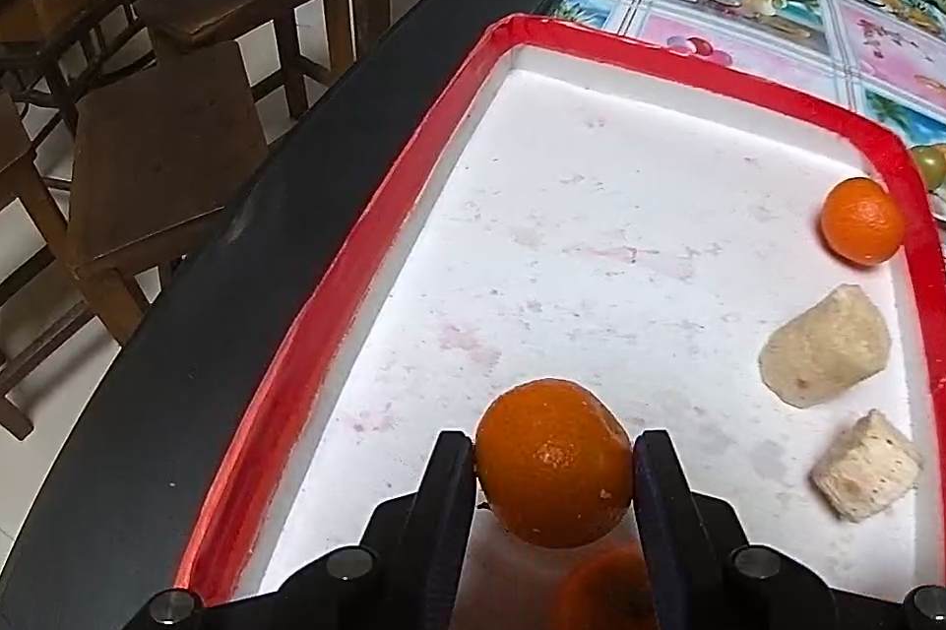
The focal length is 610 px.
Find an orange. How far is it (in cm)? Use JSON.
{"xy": [551, 453], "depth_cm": 11.1}
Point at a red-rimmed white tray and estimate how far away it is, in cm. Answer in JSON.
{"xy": [600, 209], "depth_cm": 23.3}
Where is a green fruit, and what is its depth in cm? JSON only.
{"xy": [934, 163], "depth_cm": 27.3}
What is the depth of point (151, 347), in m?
0.173
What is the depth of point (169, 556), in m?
0.136
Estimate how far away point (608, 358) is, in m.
0.192
